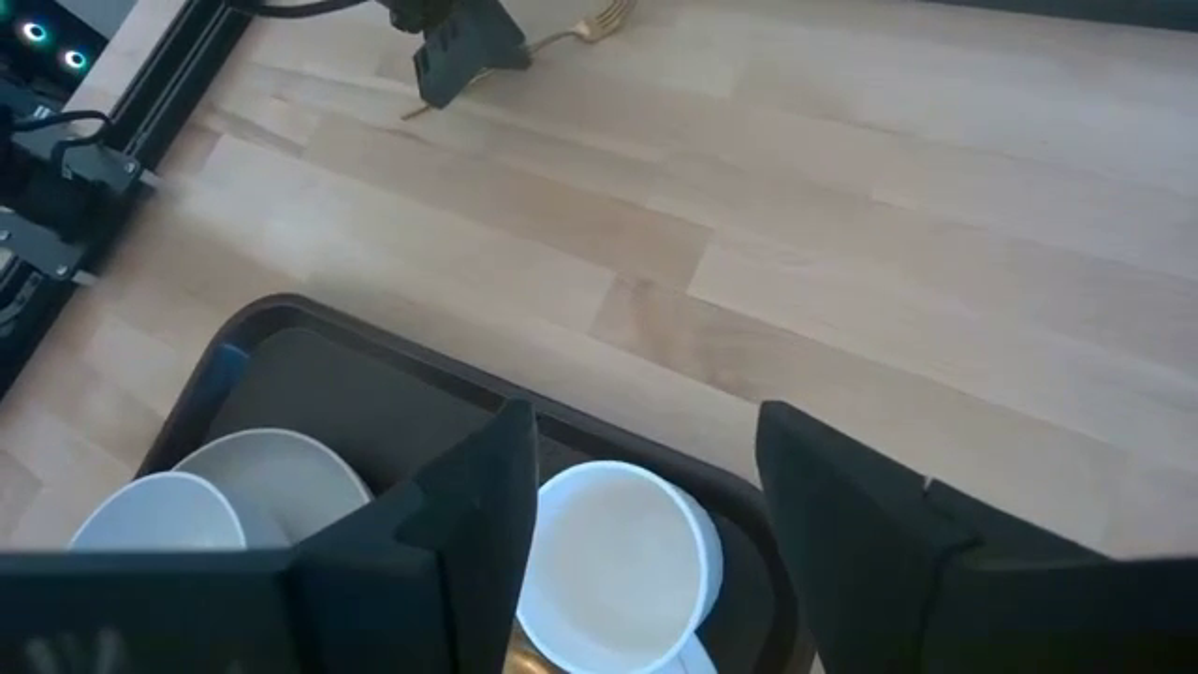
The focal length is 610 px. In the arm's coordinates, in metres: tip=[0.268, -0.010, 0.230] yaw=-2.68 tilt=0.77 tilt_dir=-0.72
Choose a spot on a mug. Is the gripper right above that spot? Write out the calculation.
Mug: pixel (618, 560)
Where the gripper would land: (772, 516)
Error right in the picture ≈ -0.061 m
Error up in the picture ≈ -0.022 m
Picture right, in the arm's axes = (cos(yaw), sin(yaw)) = (cos(-2.68), sin(-2.68)) = (-0.895, -0.445)
Picture up, in the arm's axes = (-sin(yaw), cos(yaw)) = (0.445, -0.895)
Move = error right × picture right + error up × picture up = -0.061 × (-0.895, -0.445) + (-0.022) × (0.445, -0.895) = (0.045, 0.047) m
New position = tip + move = (0.268, -0.010) + (0.045, 0.047) = (0.313, 0.037) m
Distance to move = √(0.045² + 0.047²) = 0.065 m
Lined up (within 0.02 m)? 0.065 ≥ 0.02, so no
